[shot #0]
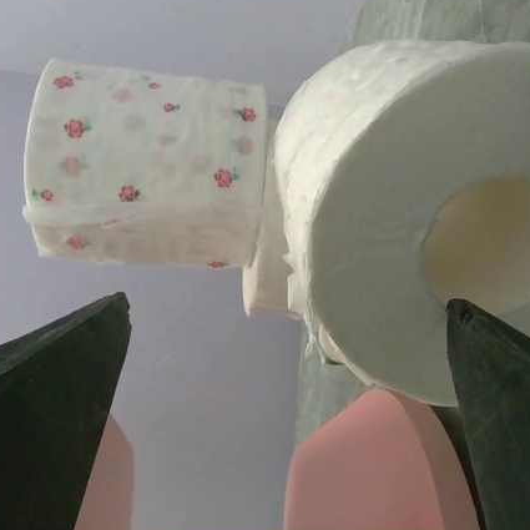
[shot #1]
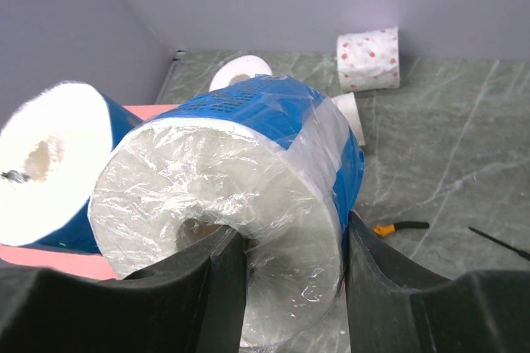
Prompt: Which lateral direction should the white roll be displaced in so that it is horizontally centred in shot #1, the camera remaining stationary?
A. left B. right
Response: A

